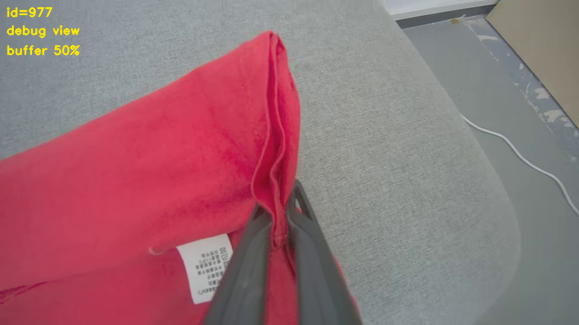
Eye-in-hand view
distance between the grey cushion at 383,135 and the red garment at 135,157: 0.193 m
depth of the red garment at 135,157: 0.154 m
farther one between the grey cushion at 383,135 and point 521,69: point 521,69
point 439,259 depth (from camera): 0.168 m
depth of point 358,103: 0.198 m
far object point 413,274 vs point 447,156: point 447,156
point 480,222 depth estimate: 0.182 m
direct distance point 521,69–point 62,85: 1.170 m
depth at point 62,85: 0.173 m
